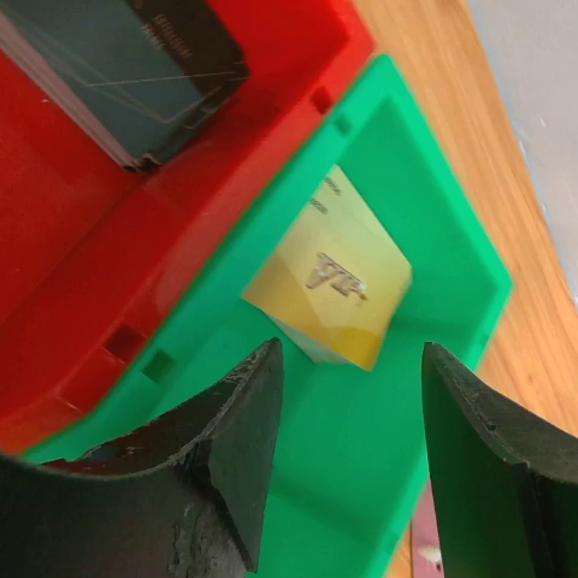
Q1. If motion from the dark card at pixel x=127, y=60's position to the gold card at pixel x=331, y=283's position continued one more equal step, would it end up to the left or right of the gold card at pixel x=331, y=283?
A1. right

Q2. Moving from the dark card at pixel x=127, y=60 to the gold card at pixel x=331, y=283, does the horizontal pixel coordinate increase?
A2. yes

